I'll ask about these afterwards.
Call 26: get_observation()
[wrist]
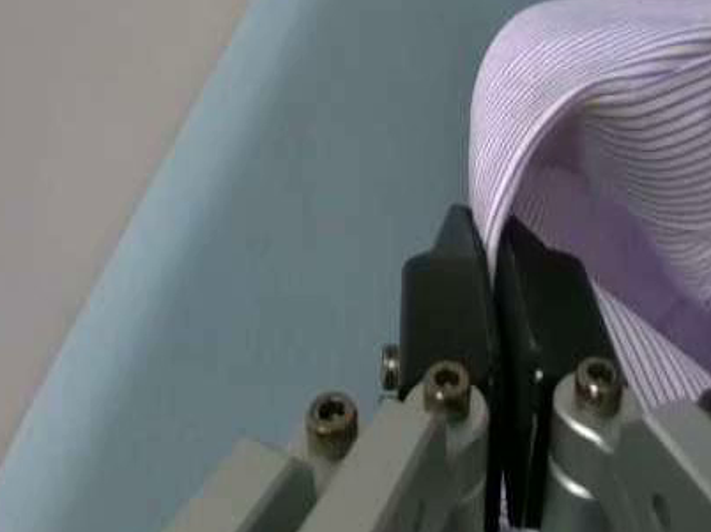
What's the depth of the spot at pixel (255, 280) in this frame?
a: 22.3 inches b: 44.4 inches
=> a
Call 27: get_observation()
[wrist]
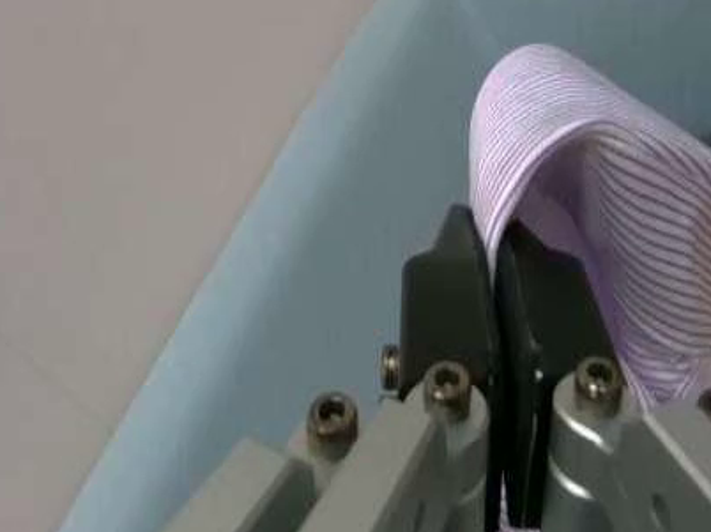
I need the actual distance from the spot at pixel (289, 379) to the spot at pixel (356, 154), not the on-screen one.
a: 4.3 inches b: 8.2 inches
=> b
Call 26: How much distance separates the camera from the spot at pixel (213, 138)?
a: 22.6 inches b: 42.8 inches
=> a
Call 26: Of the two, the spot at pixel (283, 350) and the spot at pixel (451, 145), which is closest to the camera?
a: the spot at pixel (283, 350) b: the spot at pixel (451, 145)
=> a
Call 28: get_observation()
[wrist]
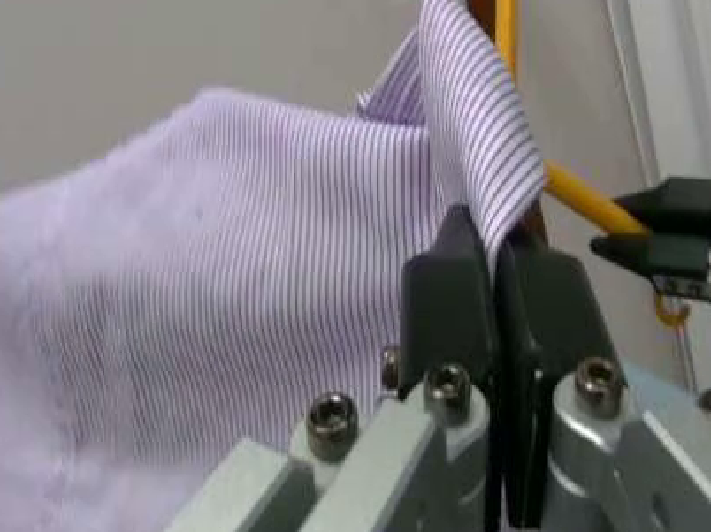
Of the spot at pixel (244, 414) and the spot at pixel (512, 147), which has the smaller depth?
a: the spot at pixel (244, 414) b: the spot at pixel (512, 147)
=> b
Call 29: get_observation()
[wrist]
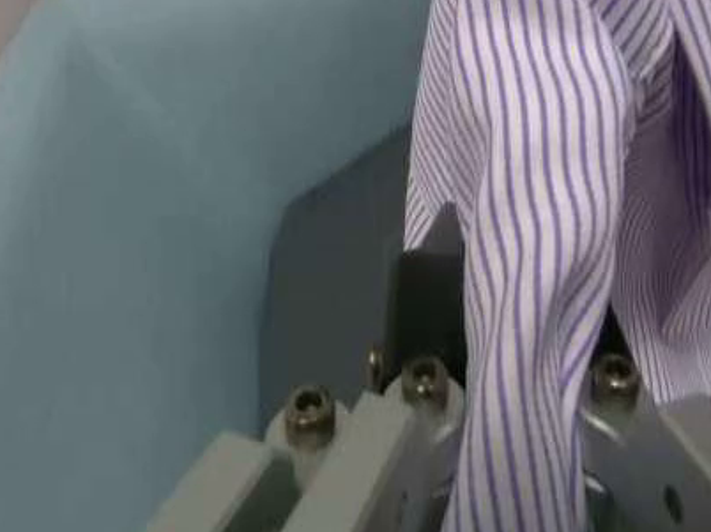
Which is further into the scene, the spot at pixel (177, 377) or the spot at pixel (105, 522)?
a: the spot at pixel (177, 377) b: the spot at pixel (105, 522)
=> a
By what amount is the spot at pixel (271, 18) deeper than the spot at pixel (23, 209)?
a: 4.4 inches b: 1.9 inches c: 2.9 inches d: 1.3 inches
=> a
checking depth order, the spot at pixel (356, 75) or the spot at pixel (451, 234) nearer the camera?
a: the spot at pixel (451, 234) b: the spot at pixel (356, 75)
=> a
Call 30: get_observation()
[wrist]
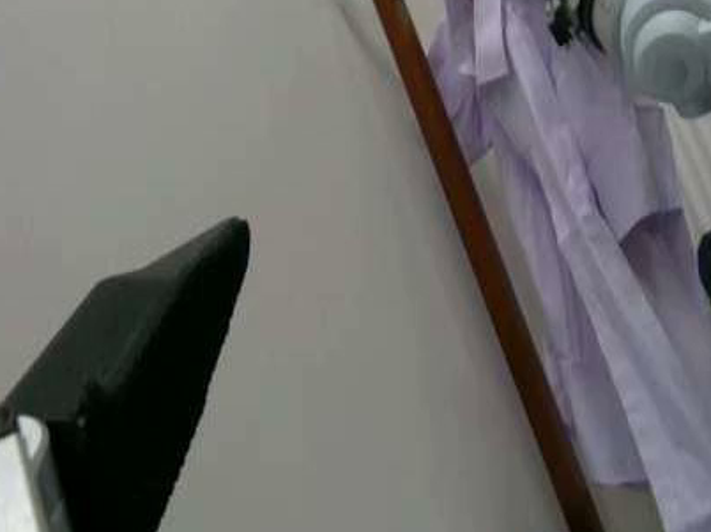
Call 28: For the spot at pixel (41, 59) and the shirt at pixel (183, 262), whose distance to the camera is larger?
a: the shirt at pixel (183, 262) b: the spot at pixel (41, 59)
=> b
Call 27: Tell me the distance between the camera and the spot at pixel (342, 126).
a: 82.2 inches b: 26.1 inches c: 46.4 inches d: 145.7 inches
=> b
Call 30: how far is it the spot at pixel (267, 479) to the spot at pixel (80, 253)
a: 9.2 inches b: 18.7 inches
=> a
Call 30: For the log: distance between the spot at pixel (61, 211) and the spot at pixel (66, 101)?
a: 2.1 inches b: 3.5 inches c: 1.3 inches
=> b
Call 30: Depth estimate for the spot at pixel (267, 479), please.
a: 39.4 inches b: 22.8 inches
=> b
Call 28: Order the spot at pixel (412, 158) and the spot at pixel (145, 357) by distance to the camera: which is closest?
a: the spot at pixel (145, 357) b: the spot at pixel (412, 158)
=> b
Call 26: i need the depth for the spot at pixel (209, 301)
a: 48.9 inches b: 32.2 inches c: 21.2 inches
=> c
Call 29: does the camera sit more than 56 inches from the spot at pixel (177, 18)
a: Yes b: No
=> b
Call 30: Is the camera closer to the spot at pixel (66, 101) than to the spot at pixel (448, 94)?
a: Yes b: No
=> a
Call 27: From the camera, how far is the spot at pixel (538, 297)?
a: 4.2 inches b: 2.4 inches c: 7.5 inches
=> a
